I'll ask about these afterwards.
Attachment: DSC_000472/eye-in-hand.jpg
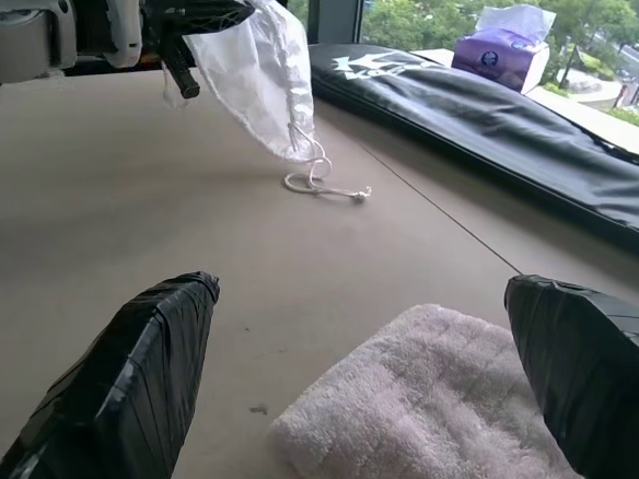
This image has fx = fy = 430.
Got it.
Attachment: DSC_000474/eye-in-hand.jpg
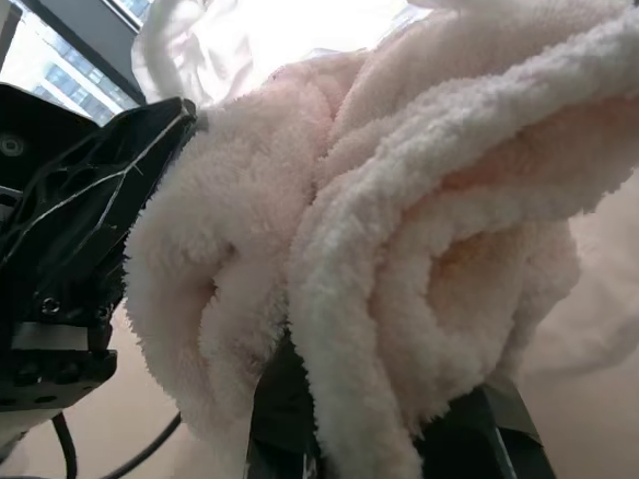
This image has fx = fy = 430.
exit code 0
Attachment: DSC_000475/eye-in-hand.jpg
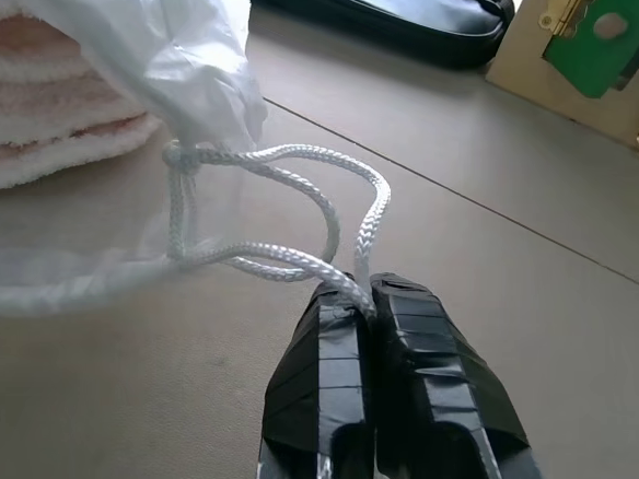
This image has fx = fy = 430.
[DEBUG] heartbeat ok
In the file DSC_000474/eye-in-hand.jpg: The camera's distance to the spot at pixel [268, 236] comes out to 6.8 cm.
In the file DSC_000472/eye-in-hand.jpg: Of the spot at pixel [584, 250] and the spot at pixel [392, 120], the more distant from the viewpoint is the spot at pixel [392, 120].
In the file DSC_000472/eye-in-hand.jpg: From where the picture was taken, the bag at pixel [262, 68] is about 35.6 cm away.
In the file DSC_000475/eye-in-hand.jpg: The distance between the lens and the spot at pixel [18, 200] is 14.5 cm.
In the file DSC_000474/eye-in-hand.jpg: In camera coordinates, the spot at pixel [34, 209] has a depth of 9.3 cm.
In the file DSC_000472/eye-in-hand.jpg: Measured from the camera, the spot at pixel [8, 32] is 22.5 cm away.
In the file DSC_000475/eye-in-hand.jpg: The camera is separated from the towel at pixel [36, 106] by 13.4 cm.
